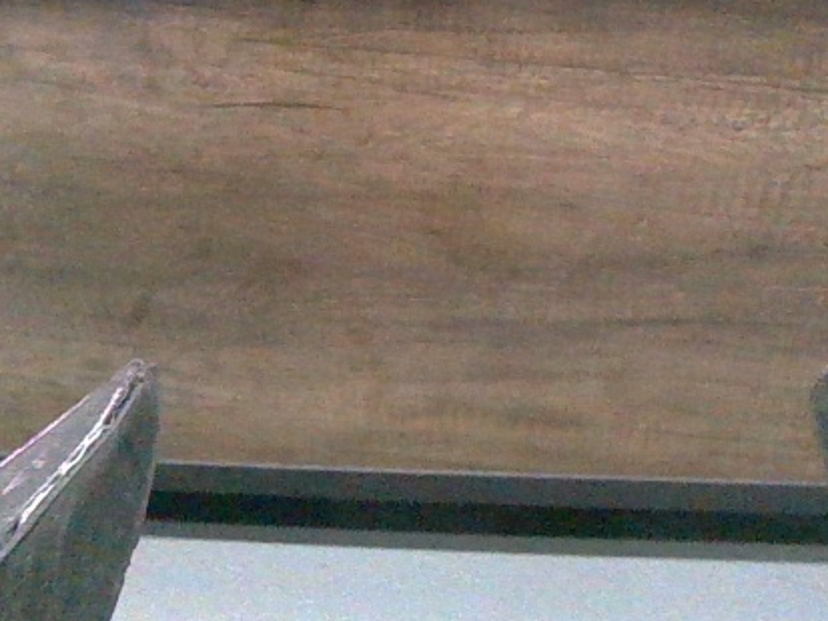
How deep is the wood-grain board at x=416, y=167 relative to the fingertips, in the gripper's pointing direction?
31.6 cm

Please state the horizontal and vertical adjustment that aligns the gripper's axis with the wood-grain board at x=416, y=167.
left by 0.9 cm and down by 12.7 cm

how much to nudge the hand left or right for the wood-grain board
left by 0.9 cm

